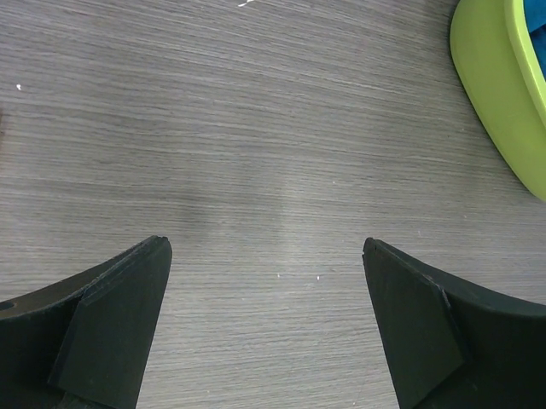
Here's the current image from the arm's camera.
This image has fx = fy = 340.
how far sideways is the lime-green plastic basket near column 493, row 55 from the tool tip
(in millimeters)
Right: 164 mm
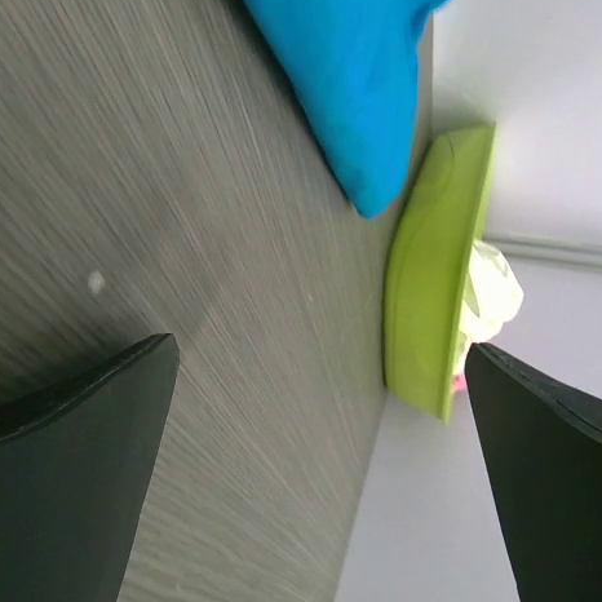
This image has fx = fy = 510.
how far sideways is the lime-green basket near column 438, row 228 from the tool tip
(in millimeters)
Right: 108 mm
